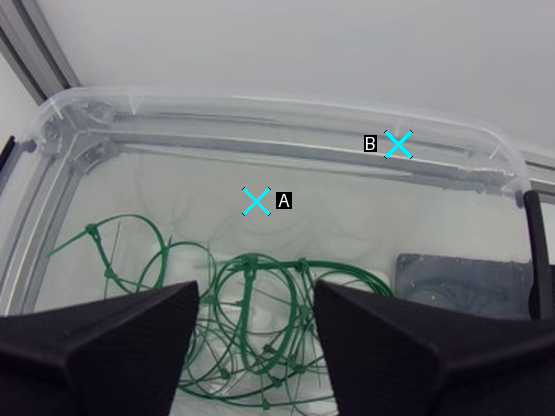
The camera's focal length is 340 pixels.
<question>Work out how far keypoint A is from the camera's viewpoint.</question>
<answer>345 millimetres</answer>
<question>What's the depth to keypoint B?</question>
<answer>330 millimetres</answer>
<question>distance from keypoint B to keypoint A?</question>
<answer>157 millimetres</answer>
